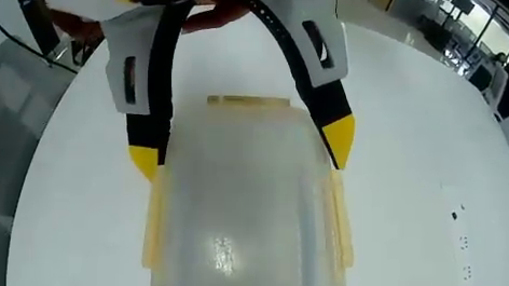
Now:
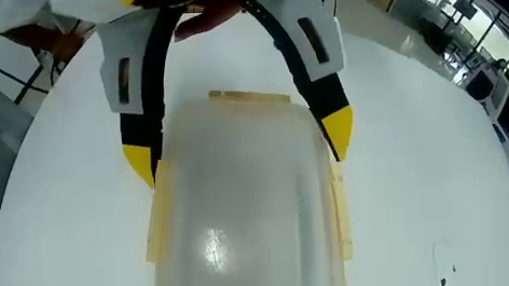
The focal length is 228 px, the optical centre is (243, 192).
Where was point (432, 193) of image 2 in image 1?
[434, 143]
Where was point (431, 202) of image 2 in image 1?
[434, 149]
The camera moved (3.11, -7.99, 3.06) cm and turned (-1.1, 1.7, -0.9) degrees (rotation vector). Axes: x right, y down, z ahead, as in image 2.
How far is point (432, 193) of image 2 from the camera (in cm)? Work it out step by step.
Same point in image 1: (434, 143)
Lens distortion: too large to triangulate
Depth by eye ≈ 23.5 cm
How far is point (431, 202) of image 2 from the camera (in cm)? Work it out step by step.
Same point in image 1: (434, 149)
Lens distortion: too large to triangulate
Depth by eye ≈ 23.0 cm
